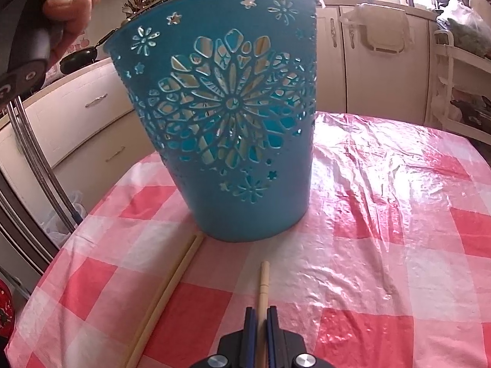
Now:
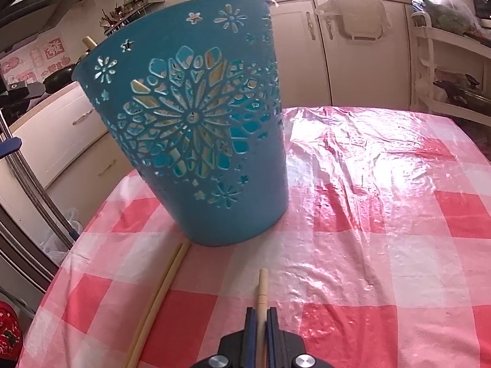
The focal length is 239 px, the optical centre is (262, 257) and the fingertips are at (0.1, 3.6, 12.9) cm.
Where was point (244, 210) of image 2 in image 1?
[266, 207]
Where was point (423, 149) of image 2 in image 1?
[440, 165]
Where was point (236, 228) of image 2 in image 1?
[256, 225]
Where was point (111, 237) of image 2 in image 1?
[118, 222]
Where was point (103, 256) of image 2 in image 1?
[109, 241]
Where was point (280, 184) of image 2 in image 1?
[304, 185]
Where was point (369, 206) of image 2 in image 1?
[388, 216]
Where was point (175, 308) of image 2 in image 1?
[185, 302]
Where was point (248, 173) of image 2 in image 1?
[277, 169]
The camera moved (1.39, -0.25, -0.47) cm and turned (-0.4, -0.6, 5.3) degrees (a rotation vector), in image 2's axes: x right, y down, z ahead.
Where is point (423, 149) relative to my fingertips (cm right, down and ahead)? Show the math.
Match in image 1: (440, 165)
Lens distortion: too large to triangulate
Depth by eye ≈ 20.5 cm
Right of the camera ≈ 18.4 cm
Down from the camera ≈ -12.4 cm
Offset = (right, down, depth) − fingertips = (18.4, -12.4, 20.5) − (0.1, 3.6, 12.9) = (18.3, -16.0, 7.6) cm
If I closed now, would that point be between the fingertips? no
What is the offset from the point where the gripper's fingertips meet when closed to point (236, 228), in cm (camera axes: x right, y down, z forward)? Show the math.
Match in image 1: (256, 225)
Lens distortion: small
Corrected for the turn = (256, 225) rotated by (0.4, 0.6, -5.3) degrees = (255, 224)
Disparity in x = 255 − 236 = 19 px
Pixels from centre = 255 − 262 = -7 px
Depth = (focal length × move right − pixels from centre × move ahead) / disparity = (239 × 1.39 − (-7) × (-0.47)) / 19 = (332.21 − 3.29) / 19 = 328.92 / 19 = 17.3 cm
Right of the camera = (x − centre x) × depth / focal length = (236 − 262) × 17.3 / 239 = -1.9 cm
Down from the camera = (y − centre y) × depth / focal length = (228 − 257) × 17.3 / 239 = -2.1 cm
Offset = (right, down, depth) − fingertips = (-1.9, -2.1, 17.3) − (0.1, 3.6, 12.9) = (-2.0, -5.7, 4.4) cm
If I closed now, would that point be between the fingertips? no
